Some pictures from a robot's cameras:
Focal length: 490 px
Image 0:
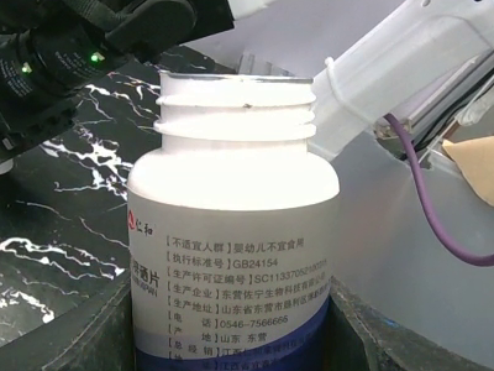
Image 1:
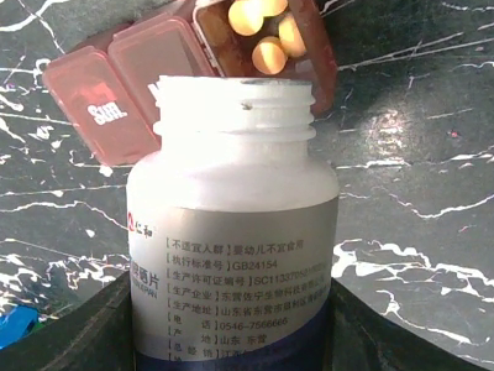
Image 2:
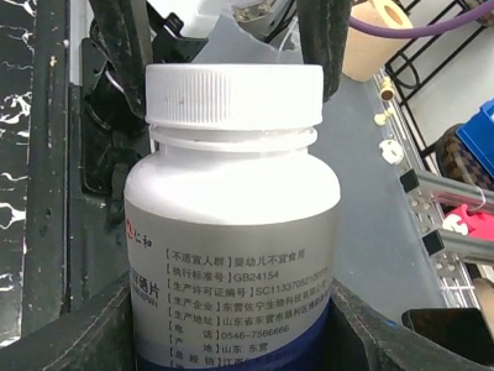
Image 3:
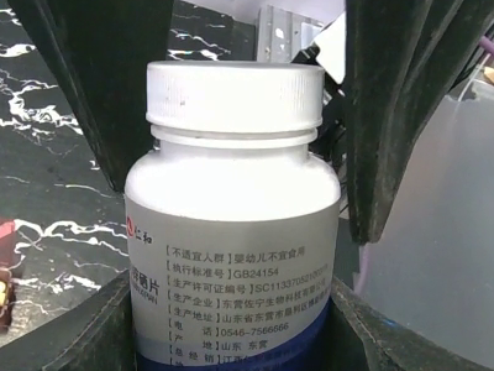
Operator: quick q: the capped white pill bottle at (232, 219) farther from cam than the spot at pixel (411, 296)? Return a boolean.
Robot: False
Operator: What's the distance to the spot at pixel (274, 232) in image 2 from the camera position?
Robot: 9.5 cm, roughly.
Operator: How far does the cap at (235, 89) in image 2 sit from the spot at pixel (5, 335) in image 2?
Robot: About 32.0 cm.
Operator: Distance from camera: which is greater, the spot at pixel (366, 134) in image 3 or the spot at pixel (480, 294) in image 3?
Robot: The spot at pixel (480, 294) in image 3.
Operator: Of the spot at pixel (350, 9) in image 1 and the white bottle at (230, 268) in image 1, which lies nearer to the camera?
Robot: The white bottle at (230, 268) in image 1 is the nearer one.
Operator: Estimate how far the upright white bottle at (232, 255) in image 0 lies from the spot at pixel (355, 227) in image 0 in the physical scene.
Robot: Somewhere around 57.7 cm.
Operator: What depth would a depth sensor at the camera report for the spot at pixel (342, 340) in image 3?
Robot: 10.6 cm, roughly.
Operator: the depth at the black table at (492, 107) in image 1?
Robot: Close to 14.6 cm.
